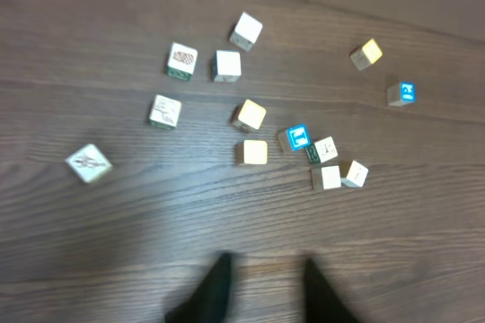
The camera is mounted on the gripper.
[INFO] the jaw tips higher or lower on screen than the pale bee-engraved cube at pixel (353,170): lower
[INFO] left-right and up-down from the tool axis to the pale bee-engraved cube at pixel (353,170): right: 13.8 centimetres, down: 12.6 centimetres
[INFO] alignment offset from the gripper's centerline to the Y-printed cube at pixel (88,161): left: 17.5 centimetres, down: 6.0 centimetres
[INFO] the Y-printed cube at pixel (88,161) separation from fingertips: 27.1 centimetres
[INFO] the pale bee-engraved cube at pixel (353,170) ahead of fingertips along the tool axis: 30.5 centimetres
